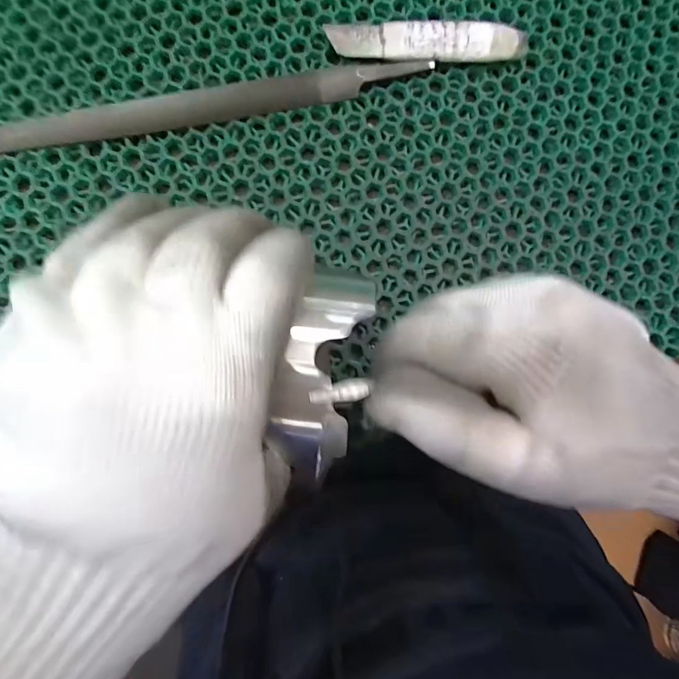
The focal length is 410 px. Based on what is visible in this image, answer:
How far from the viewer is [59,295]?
10.5 centimetres

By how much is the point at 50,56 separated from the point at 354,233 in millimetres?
196

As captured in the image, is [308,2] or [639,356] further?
[308,2]

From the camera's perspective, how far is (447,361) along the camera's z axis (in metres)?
0.126

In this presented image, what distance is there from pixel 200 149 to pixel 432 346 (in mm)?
182

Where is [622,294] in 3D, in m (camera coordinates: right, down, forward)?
(0.163, -0.026, 0.233)

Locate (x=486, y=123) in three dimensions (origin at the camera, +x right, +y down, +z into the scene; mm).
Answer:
(86, -126, 235)

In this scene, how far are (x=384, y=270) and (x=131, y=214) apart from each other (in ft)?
0.433

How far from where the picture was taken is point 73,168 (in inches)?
8.73

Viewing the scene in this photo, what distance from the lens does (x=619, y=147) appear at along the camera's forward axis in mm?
237

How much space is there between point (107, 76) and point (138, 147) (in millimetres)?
45

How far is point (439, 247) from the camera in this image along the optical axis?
0.759ft

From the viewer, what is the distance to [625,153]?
237mm

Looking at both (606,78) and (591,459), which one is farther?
(606,78)

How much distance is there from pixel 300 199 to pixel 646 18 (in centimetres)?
23.7

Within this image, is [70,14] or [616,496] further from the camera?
[70,14]

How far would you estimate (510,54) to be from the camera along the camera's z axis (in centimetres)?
23.1

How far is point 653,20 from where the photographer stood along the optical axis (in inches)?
9.59

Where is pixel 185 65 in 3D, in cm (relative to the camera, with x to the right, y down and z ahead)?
(-8.7, -15.5, 23.0)

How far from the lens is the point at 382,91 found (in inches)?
9.20

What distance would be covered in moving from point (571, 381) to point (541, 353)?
0.011m
